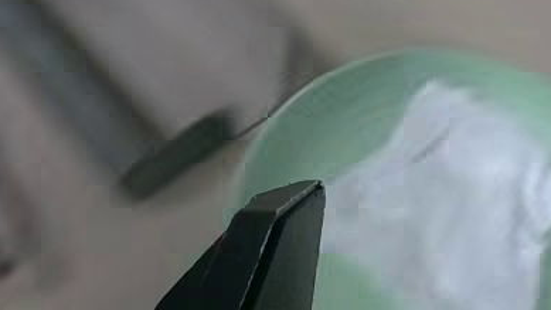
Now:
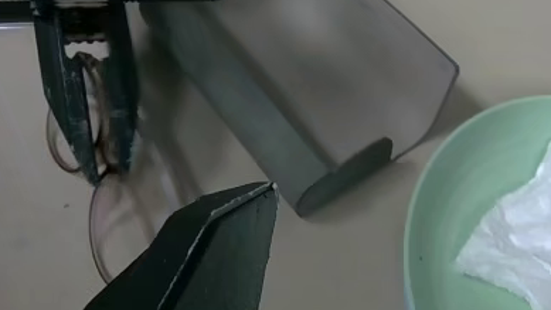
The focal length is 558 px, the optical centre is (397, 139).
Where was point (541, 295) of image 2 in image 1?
[392, 264]
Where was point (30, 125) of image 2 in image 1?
out of view
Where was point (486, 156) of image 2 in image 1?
[335, 118]
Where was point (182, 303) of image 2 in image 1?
on the gripper
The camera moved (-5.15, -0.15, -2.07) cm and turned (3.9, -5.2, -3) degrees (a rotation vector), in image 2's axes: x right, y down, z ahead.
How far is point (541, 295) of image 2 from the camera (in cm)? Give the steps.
In image 1: (392, 264)
Lens distortion: small
Without the rotation = (392, 264) rotated by (-3.9, 5.2, 3) degrees = (435, 306)
Disparity in x = 435 - 541 = -106 px
Pixels from centre = 435 - 397 = 38 px
Depth = (focal length * move right - pixels from centre * move ahead) / disparity = (558 * (-5.15) - 38 * (-2.07)) / (-106) = (-2873.7 - (-78.66)) / (-106) = -2795.04 / (-106) = 26.4 cm
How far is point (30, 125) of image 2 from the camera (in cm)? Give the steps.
In image 1: out of view, so can't triangulate
Estimated depth ≈ 26.8 cm
